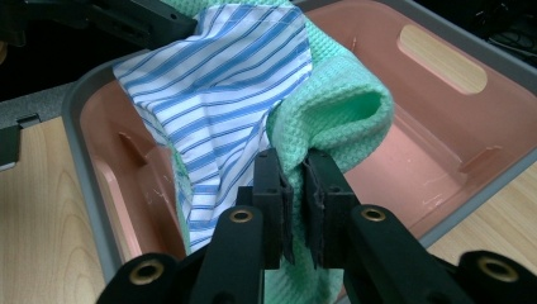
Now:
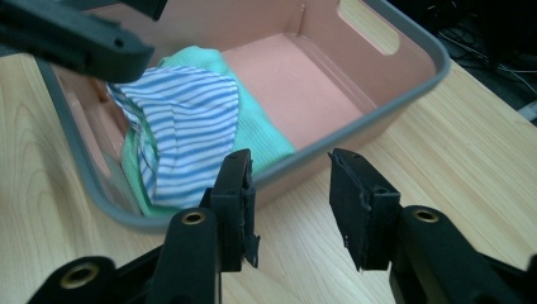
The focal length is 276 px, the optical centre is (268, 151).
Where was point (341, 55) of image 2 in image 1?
[404, 93]
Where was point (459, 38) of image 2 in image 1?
[513, 43]
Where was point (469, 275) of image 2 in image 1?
on the gripper
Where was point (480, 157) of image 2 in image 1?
out of view
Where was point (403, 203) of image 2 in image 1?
hidden
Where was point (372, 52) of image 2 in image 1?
[448, 91]
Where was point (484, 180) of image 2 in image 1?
out of view
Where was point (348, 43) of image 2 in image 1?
[414, 80]
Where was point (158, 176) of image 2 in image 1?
hidden
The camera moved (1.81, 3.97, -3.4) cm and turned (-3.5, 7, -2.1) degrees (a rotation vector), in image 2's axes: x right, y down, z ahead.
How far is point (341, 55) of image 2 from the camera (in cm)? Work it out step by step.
Match in image 1: (404, 93)
Lens distortion: small
Without the rotation = (404, 93) rotated by (3.5, -7, 2.1) degrees = (368, 83)
Disparity in y = 83 - 55 = 28 px
Pixels from centre = 83 - 151 = -68 px
Depth = (focal length · move down - pixels from centre · move ahead) / disparity = (276 · 3.97 - (-68) · (-3.4)) / 28 = (1095.72 - 231.2) / 28 = 864.52 / 28 = 30.9 cm
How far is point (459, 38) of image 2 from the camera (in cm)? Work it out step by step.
Match in image 1: (513, 43)
Lens distortion: small
Without the rotation = (513, 43) rotated by (3.5, -7, 2.1) degrees = (467, 42)
Disparity in x = 467 - 459 = 8 px, too small to triangulate
Depth ≈ 152.8 cm
